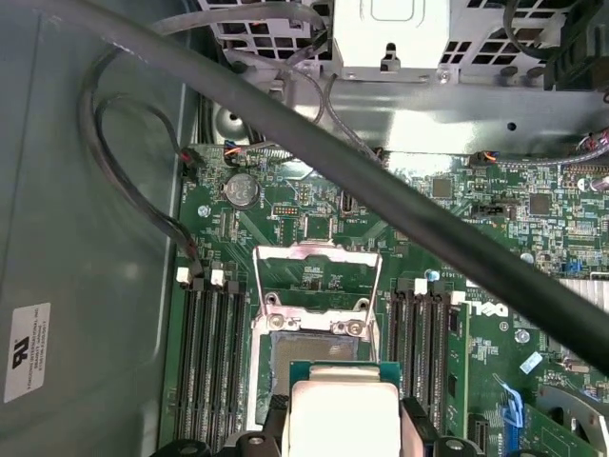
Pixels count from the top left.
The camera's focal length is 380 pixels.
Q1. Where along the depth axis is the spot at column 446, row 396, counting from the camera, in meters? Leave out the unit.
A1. 0.214

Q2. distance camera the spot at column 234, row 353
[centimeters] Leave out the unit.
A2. 22.3

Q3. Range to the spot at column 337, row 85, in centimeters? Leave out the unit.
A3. 25.0

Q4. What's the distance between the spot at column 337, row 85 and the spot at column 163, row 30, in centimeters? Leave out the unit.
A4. 12.7

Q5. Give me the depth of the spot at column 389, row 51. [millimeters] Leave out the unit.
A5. 157

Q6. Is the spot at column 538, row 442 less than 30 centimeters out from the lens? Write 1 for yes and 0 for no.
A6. 1

